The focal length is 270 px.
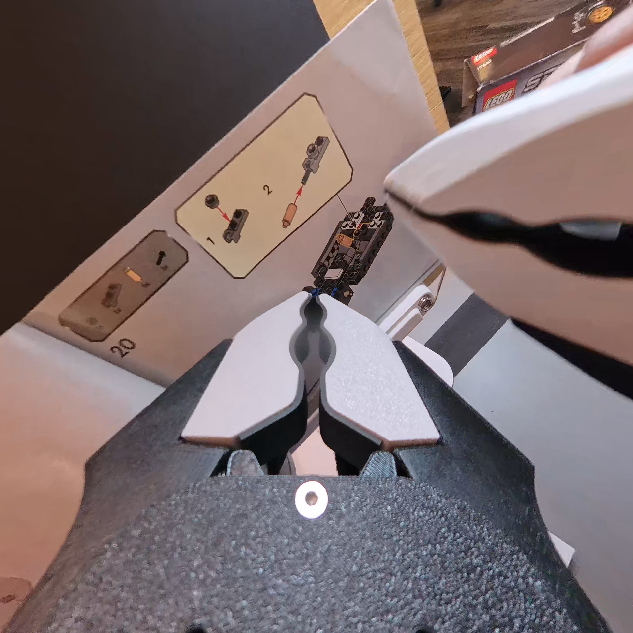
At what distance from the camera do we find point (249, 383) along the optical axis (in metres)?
0.077

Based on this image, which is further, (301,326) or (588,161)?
(301,326)

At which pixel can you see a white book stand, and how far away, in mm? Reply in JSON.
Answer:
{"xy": [407, 316], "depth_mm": 166}

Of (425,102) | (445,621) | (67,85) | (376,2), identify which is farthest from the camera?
(425,102)

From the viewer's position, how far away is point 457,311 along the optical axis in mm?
319

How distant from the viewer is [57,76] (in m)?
0.081

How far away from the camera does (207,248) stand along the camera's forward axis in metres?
0.109

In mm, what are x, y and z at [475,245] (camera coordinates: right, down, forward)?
(45, -20, 74)

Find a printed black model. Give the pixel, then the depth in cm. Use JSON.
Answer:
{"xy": [352, 246], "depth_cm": 14.0}

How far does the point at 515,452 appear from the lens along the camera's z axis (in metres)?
0.062

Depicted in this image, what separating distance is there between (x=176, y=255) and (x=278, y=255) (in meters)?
0.042

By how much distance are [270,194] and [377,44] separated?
0.072 meters

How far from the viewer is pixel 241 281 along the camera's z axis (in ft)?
0.389

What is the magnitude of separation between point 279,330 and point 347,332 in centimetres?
2.5

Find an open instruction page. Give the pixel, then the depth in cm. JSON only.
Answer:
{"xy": [370, 103], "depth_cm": 11.2}

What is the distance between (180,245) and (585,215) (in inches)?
4.72

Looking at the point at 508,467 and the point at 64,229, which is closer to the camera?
the point at 508,467

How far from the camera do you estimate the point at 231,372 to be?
0.264 feet

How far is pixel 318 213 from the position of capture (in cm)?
12.4

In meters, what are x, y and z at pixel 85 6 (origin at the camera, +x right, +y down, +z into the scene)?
(-0.068, -0.092, 0.079)

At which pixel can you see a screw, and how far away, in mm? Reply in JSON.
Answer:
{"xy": [424, 303], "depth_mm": 169}
